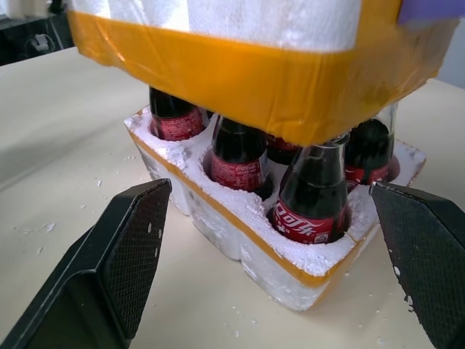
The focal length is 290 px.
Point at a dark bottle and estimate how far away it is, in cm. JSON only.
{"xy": [309, 211], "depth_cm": 19.1}
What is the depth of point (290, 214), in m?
0.202
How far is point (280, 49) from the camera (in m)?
0.097
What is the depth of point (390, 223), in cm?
9.0
